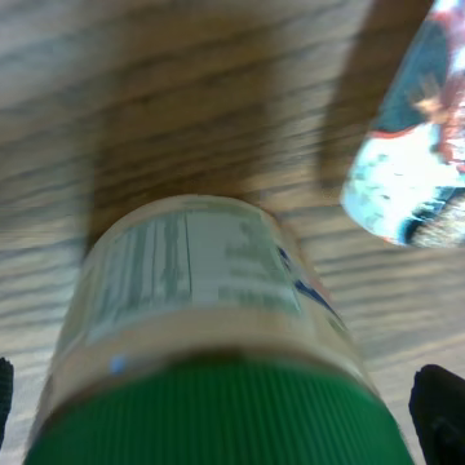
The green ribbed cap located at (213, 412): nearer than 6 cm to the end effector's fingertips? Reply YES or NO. YES
